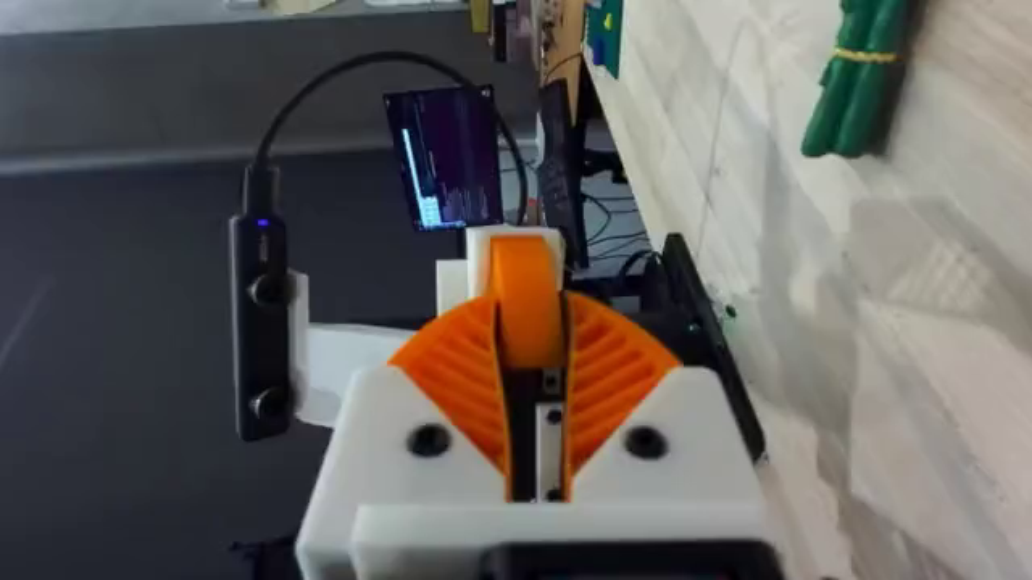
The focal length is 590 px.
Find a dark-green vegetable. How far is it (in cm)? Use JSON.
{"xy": [855, 73], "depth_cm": 23.6}
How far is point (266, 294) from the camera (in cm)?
33.7
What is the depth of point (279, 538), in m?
1.782
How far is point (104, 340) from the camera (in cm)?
241.3
